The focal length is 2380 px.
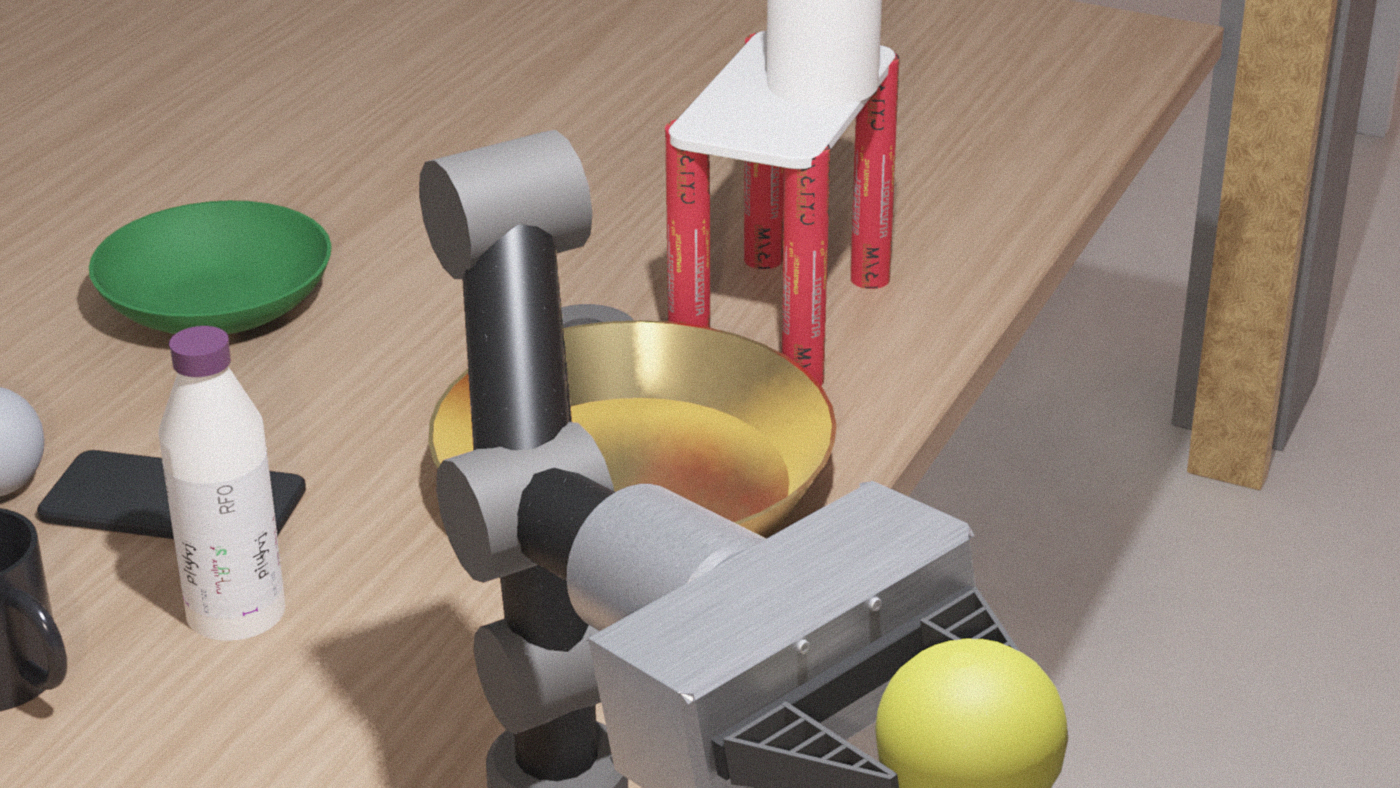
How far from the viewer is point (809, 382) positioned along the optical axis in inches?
56.65

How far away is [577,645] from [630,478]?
317mm

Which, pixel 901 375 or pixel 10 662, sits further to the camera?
pixel 901 375

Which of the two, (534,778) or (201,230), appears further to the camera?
(201,230)

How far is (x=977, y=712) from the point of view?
2.505 ft

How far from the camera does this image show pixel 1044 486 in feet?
9.308

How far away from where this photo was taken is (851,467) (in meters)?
1.439

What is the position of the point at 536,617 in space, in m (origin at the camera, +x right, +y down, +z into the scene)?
(-0.076, 0.103, 1.101)

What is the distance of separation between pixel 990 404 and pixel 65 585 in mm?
1803

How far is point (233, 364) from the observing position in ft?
5.067

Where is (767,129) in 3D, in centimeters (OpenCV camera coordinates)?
(4.1, -16.2, 145.5)

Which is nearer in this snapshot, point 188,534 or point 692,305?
point 188,534

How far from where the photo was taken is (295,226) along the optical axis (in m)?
1.640

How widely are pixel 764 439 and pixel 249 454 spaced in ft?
1.138

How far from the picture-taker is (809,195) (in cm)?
143.8

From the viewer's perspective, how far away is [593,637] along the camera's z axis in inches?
32.90

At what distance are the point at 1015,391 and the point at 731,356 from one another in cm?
158.1
